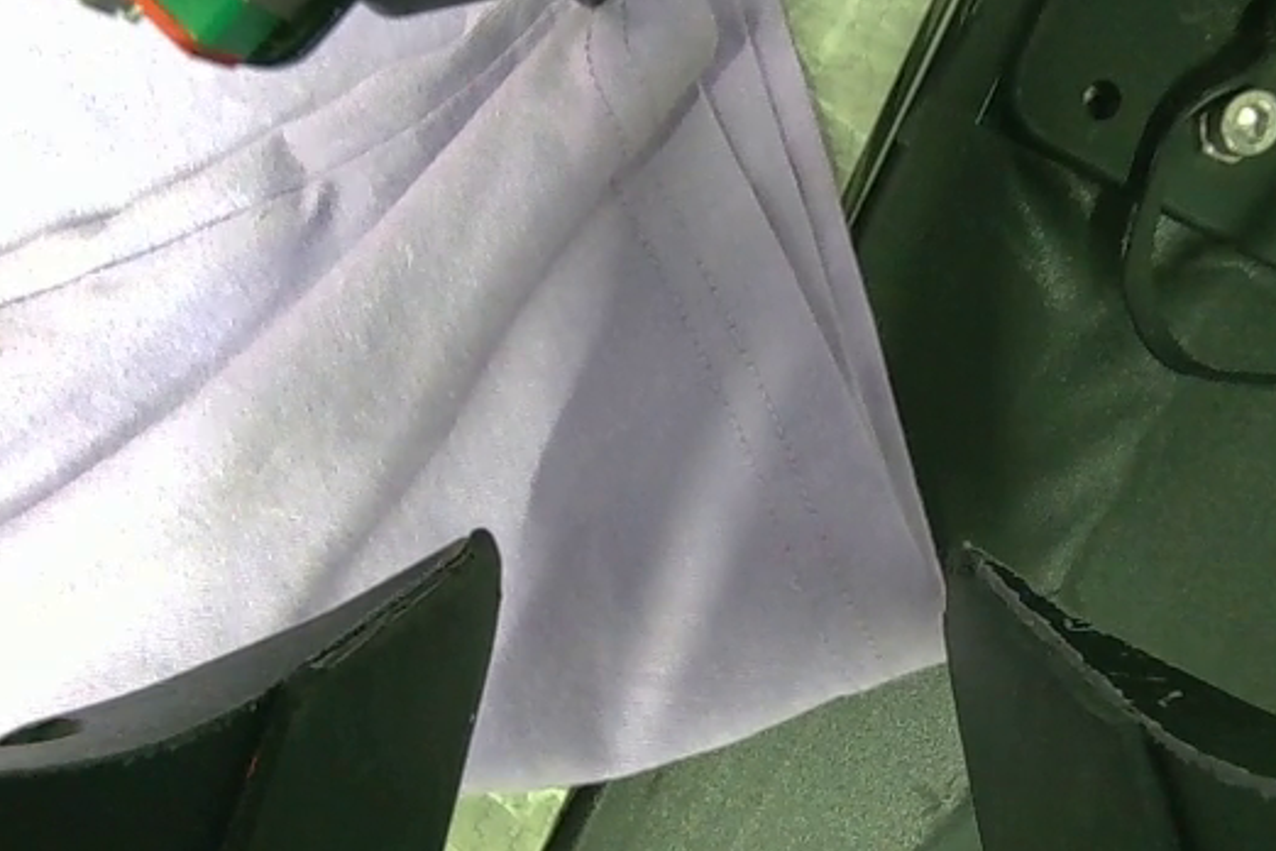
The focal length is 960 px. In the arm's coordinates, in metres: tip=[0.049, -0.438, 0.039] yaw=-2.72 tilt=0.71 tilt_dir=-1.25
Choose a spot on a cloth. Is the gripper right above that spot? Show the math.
Cloth: at (502, 267)
Spot straight below the gripper: (714, 528)
Error right in the picture ≈ -0.036 m
Error up in the picture ≈ 0.045 m
Picture right, in the arm's axes = (cos(yaw), sin(yaw)) = (cos(-2.72), sin(-2.72)) = (-0.912, -0.409)
Picture up, in the arm's axes = (-sin(yaw), cos(yaw)) = (0.409, -0.912)
Move = error right × picture right + error up × picture up = -0.036 × (-0.912, -0.409) + 0.045 × (0.409, -0.912) = (0.051, -0.026) m
Target = tip + move = (0.049, -0.438) + (0.051, -0.026) = (0.100, -0.464) m
Length of the move = √(0.051² + (-0.026)²) = 0.057 m
Lined up (within 0.02 m)? 0.057 ≥ 0.02, so no
